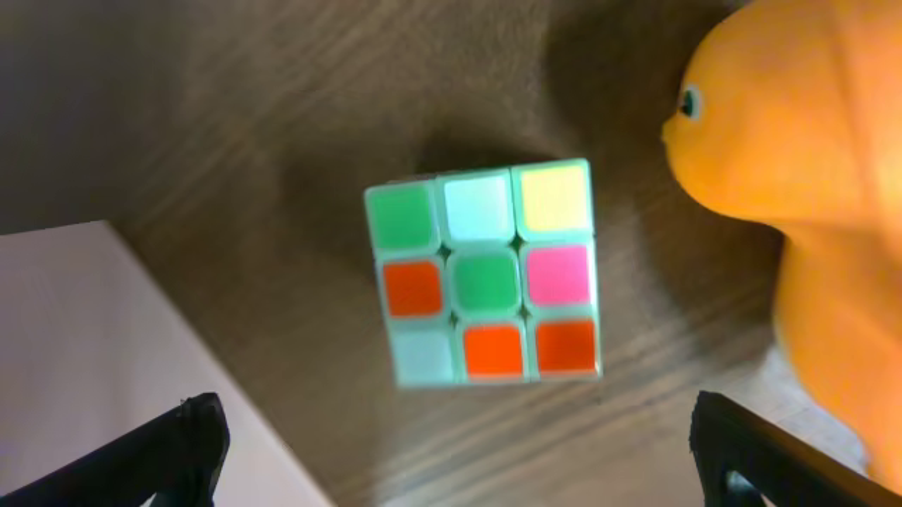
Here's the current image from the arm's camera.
> Wrist camera view: which way, up or down, to aim the gripper at the colour cube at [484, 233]?
Needs to go up.
> Operator check: the orange toy left or right of TCP?
Right, no doubt.
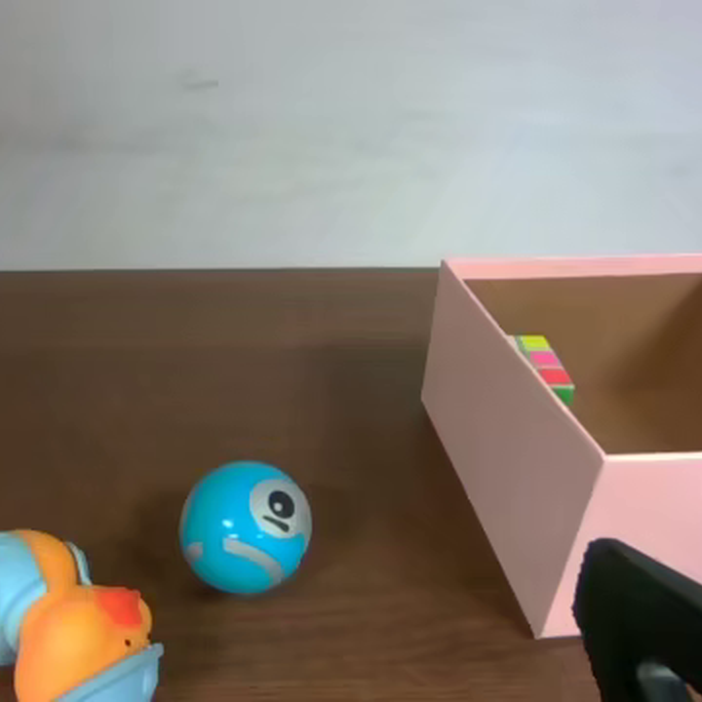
> Operator check: the blue ball left or right of TCP?
Left, no doubt.
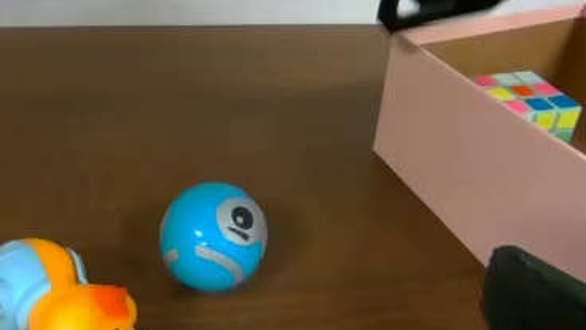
> Operator check: the multicoloured cube left or right of TCP?
Right, no doubt.
